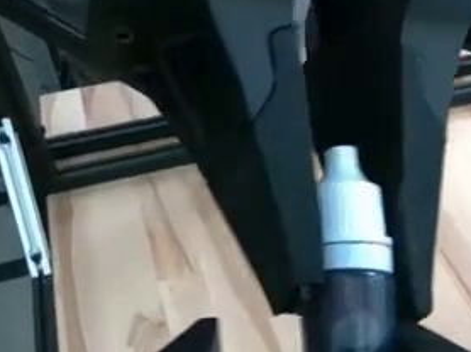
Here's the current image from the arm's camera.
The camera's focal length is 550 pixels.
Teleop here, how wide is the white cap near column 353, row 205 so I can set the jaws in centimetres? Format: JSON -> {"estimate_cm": 1.2}
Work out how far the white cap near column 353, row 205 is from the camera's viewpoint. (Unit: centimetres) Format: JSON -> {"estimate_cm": 9.8}
